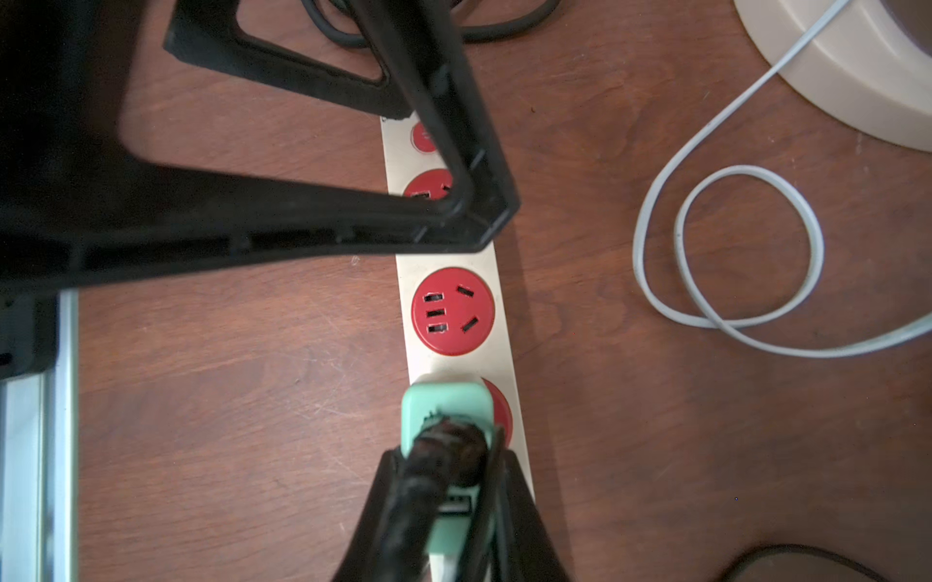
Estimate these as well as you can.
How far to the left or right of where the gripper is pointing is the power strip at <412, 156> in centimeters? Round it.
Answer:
2 cm left
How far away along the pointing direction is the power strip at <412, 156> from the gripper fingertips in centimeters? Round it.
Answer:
10 cm
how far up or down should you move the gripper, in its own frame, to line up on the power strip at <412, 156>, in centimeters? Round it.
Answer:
7 cm up
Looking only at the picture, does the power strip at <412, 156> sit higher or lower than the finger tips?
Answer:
higher
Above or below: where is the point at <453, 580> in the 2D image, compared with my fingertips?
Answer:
below
